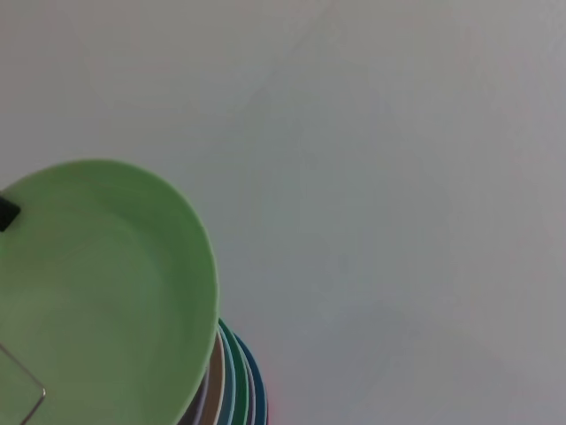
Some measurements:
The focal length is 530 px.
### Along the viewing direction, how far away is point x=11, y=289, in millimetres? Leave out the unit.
380

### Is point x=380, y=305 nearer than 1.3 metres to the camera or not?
Yes

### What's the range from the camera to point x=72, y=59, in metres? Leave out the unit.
0.718

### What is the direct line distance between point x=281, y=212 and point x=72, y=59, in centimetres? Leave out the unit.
35.7

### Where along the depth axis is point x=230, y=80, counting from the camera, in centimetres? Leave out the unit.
69.5

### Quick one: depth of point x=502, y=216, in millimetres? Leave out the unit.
594

